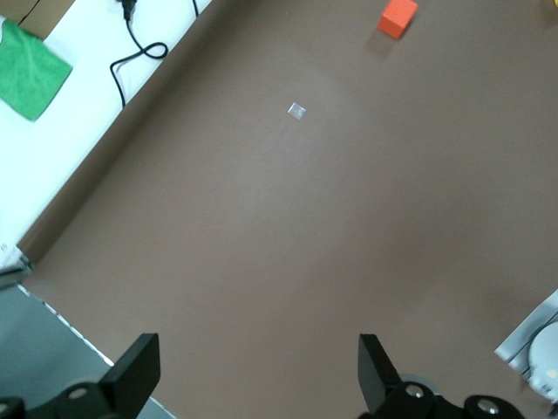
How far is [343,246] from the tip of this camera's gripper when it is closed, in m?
0.554

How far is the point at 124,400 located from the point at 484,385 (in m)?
0.809

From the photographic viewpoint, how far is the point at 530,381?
2.240ft

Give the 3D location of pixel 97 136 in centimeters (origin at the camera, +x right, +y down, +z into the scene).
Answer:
(-39.3, -16.3, 71.4)

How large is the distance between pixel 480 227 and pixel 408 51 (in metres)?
0.382

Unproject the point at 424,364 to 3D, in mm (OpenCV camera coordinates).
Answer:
(299, 317, 705)

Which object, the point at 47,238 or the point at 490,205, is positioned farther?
the point at 47,238

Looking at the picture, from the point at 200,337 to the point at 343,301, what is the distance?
0.320 metres

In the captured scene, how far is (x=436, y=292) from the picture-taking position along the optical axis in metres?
0.694

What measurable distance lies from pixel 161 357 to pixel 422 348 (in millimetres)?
561

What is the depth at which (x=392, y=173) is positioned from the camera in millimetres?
686

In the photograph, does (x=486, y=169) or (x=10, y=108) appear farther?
(x=10, y=108)

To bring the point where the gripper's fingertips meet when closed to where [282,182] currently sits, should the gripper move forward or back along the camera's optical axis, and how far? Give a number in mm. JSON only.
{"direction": "forward", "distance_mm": 536}

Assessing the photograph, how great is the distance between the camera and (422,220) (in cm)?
68.8

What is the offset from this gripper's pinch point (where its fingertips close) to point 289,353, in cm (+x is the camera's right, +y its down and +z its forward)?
(2.6, 23.8, 55.7)

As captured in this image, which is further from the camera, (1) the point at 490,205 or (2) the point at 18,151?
(2) the point at 18,151

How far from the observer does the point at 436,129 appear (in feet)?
2.216

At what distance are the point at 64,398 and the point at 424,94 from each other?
2.401 feet

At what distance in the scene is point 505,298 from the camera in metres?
0.687

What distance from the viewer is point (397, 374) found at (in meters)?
0.116

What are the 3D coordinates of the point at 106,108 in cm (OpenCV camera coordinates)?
(-37.1, -22.2, 71.0)

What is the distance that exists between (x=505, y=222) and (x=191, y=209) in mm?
645

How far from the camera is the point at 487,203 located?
0.678 metres

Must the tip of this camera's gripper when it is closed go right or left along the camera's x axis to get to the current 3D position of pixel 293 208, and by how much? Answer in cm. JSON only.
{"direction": "right", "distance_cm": 3.4}

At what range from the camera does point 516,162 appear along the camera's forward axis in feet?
2.198
